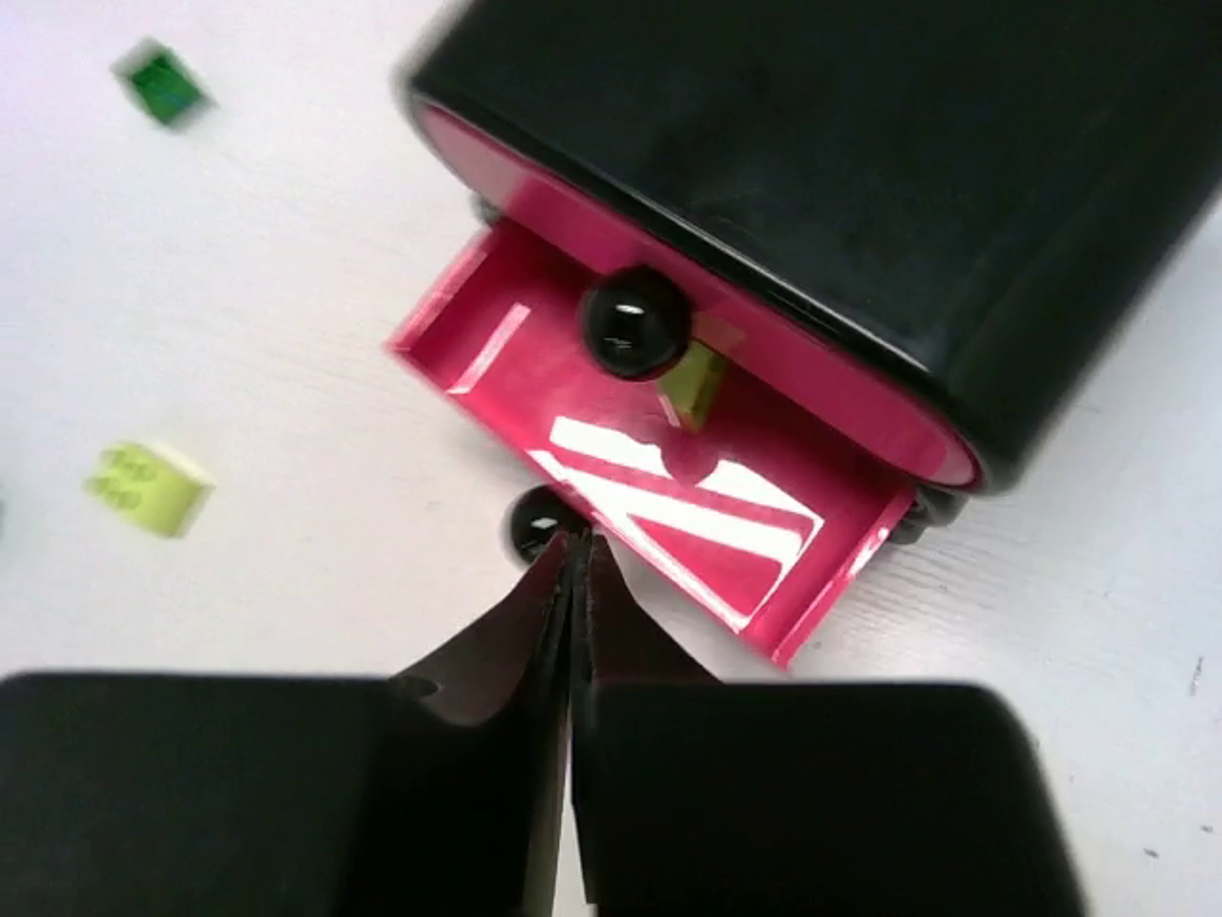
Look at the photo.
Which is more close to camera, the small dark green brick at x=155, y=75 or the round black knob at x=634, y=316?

round black knob

